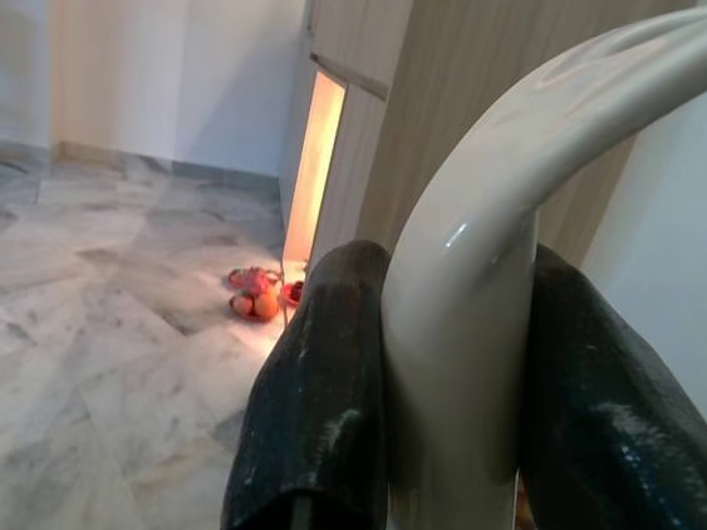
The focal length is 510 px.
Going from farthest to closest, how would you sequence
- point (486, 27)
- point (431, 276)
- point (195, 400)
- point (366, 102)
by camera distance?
point (195, 400), point (366, 102), point (486, 27), point (431, 276)

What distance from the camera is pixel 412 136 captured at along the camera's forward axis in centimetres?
85.6

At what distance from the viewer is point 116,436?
1084mm

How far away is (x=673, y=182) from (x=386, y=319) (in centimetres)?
98.8

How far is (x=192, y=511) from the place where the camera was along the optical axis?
37.92 inches

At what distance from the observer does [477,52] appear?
0.818m

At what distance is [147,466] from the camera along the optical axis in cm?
103.3

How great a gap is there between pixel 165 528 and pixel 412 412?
102.5 cm

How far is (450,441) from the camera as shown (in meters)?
0.069

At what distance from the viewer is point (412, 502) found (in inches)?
2.86

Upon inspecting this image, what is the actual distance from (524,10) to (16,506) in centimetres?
119.0

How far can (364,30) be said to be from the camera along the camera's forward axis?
104.4cm

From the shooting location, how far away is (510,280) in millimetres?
61

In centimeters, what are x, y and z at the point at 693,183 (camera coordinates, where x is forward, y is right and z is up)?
(83.5, 56.6, 13.5)

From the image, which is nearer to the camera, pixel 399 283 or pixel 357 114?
pixel 399 283

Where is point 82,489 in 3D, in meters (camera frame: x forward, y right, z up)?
(0.953, -0.501, -0.414)

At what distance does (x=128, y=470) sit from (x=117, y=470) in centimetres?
2.0

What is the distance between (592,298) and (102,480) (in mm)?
1120

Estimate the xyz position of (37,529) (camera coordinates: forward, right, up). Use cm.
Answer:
(86.9, -53.0, -44.3)

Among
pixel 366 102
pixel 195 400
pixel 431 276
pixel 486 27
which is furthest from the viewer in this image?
pixel 195 400

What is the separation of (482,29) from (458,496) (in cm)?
86.4

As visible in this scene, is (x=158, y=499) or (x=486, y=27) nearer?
(x=486, y=27)

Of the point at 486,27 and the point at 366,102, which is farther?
the point at 366,102
